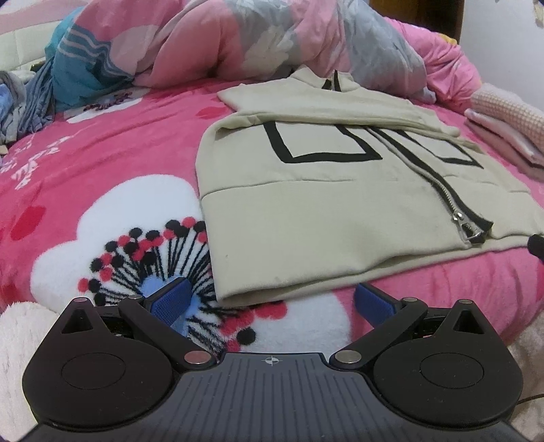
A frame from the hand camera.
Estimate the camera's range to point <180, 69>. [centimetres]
about 44.8cm
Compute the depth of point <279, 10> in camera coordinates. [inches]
about 15.3in
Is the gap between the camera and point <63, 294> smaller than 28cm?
yes
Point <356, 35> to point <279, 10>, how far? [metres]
about 0.227m
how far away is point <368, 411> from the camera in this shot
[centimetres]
about 4.1cm
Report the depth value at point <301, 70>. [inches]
about 19.6in
